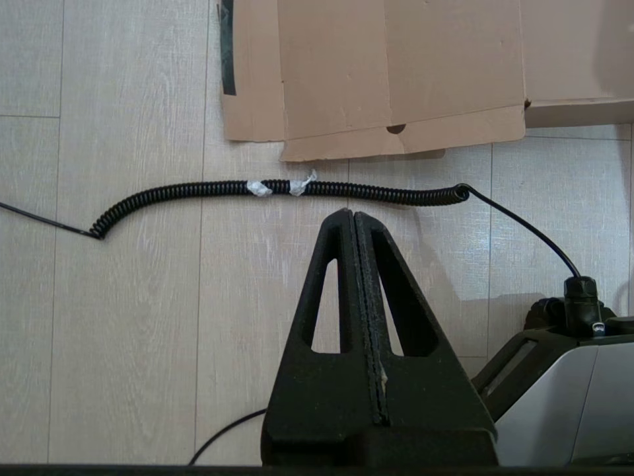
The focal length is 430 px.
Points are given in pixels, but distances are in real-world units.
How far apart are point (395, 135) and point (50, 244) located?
0.508 m

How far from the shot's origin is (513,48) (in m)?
0.501

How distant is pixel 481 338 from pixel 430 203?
21.7cm

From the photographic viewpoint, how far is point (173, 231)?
61.3 cm

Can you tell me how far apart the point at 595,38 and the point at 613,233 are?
0.286 meters

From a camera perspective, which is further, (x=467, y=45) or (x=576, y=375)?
(x=467, y=45)

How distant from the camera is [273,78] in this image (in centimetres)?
61.5

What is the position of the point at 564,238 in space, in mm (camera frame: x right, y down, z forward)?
(358, 0, 619)

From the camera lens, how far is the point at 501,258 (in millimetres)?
618

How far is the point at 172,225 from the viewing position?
61.3 centimetres

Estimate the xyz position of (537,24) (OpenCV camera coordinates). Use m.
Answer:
(0.320, -0.309, 0.622)

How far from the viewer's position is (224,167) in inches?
24.25

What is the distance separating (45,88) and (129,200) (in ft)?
0.677

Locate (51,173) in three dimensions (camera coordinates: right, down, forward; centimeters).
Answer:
(-38.2, -9.3, 61.2)

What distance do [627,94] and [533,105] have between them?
0.244 m

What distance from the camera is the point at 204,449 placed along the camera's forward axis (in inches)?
24.02

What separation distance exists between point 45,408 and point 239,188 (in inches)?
16.78

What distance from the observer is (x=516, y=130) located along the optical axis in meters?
0.495

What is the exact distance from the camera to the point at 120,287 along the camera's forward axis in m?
0.612

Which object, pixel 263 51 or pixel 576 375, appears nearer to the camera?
pixel 576 375
